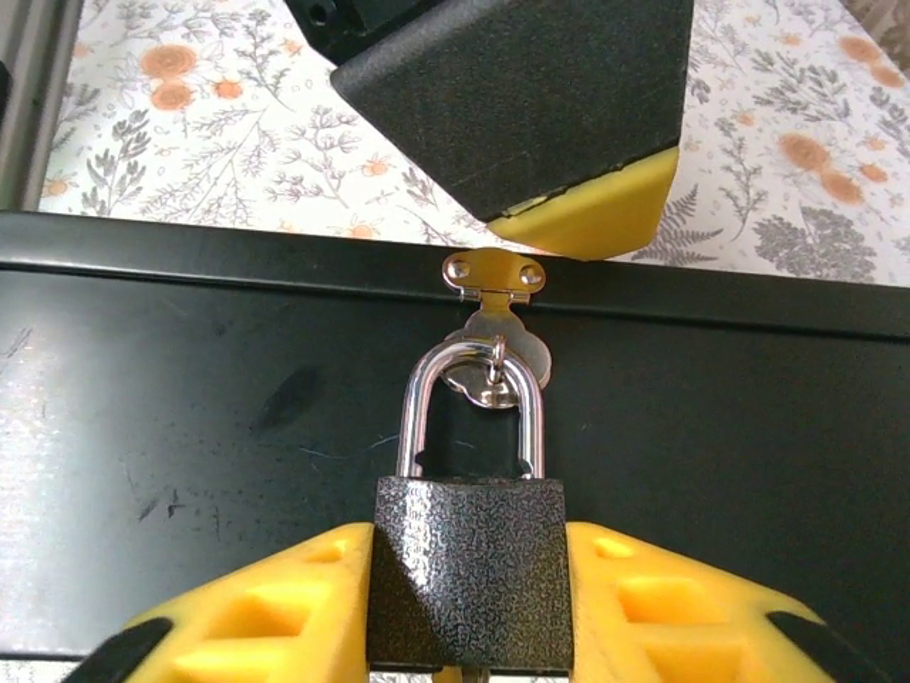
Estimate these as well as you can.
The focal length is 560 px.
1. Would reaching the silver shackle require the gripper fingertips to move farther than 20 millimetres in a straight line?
yes
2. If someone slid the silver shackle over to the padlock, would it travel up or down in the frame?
down
